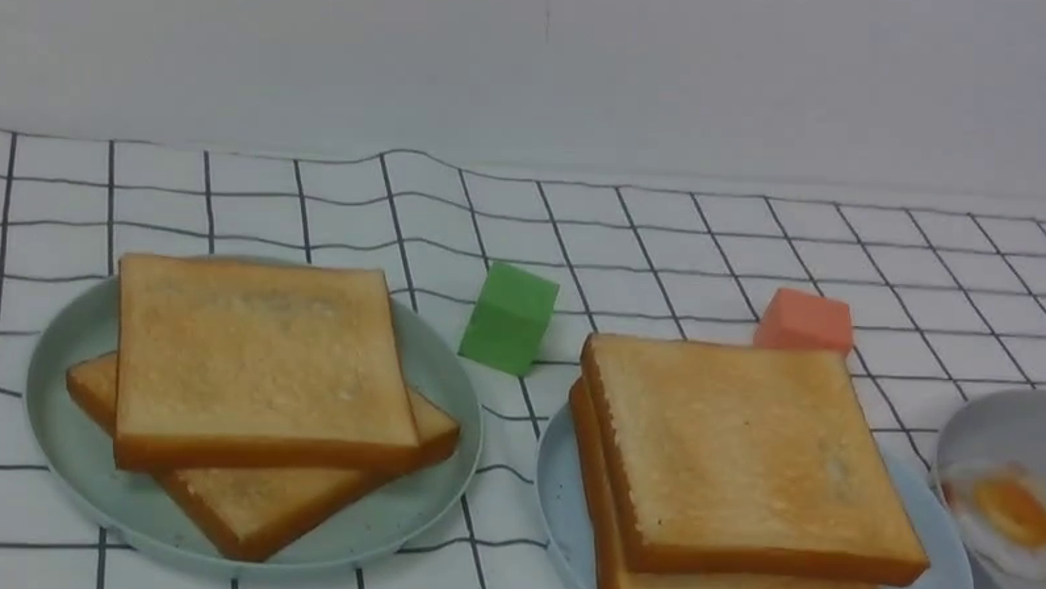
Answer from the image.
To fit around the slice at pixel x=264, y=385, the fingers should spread 11 centimeters.
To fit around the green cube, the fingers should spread 3 centimeters.
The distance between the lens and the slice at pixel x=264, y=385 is 46 centimeters.
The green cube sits 54 centimeters from the camera.
